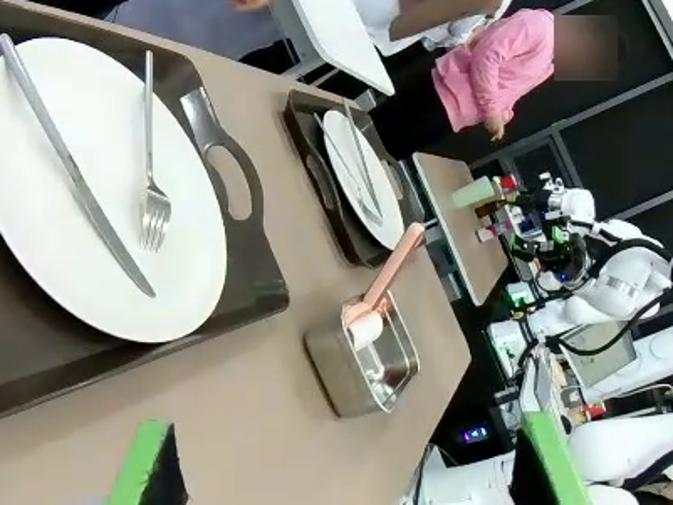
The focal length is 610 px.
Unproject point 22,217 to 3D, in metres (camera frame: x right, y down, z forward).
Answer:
(-0.198, -0.023, 0.351)

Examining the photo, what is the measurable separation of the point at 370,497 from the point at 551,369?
2390mm

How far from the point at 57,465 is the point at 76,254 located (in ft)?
0.465

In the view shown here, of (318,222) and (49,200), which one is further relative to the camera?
(318,222)

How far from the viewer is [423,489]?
1097 mm

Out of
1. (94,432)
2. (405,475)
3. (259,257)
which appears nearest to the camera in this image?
(94,432)

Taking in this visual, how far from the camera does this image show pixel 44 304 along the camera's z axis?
1.175ft

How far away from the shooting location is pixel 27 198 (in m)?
0.363

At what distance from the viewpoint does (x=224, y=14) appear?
9.981 feet

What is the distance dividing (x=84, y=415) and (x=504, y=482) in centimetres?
88.5

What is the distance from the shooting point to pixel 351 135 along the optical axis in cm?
105.8

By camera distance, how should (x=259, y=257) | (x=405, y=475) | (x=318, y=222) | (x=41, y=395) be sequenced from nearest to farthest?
1. (x=41, y=395)
2. (x=259, y=257)
3. (x=405, y=475)
4. (x=318, y=222)

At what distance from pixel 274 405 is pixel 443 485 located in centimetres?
67.3

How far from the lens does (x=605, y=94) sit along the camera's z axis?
12.874ft

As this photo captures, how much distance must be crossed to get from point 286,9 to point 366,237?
0.649 meters

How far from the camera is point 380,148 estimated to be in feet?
3.900

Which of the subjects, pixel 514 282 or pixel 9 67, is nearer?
pixel 9 67

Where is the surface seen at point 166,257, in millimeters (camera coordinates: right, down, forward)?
(-137, 4, 479)

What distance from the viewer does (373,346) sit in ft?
2.581

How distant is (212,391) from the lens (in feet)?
1.574

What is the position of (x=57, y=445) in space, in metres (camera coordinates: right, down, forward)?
(-0.168, 0.115, 0.328)

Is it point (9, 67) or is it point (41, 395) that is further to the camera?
point (9, 67)

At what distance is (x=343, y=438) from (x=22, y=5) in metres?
0.521
